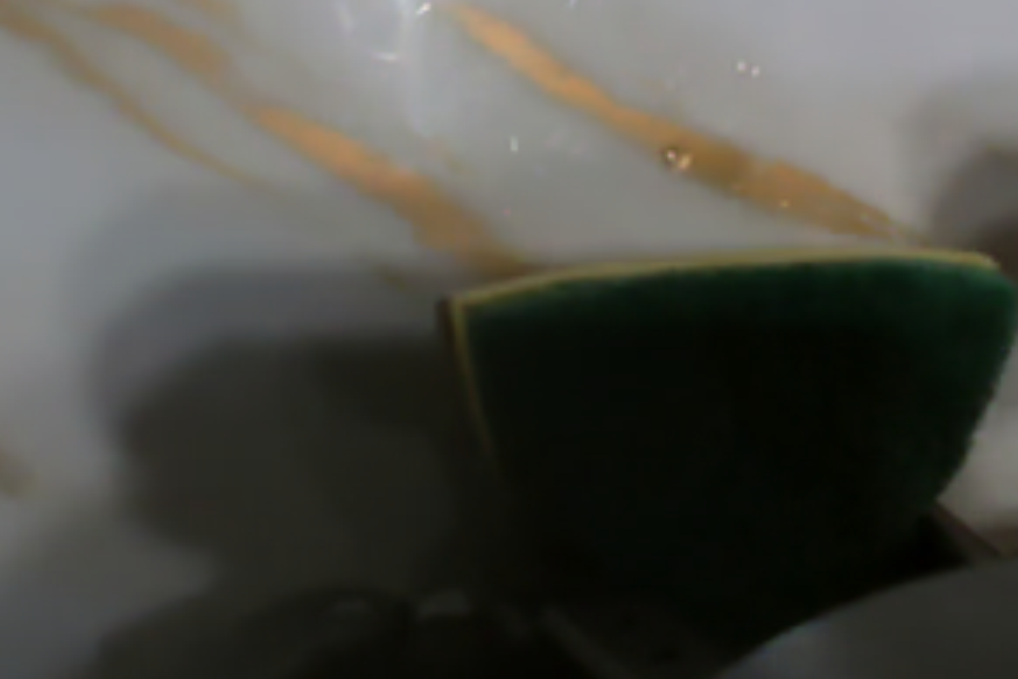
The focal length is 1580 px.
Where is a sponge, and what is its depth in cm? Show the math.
Position in the image: (732, 404)
Opposite edges: (501, 466), (975, 433)
Apparent size = sqrt((975 - 501)^2 + (466 - 433)^2) = 475 px
Physical size: about 4.8 cm
Depth = focal length * physical size / apparent size = 1580 * 4.8 / 475 = 16.0 cm
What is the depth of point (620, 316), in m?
0.157
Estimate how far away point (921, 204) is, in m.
0.218
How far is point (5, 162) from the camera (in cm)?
20.8
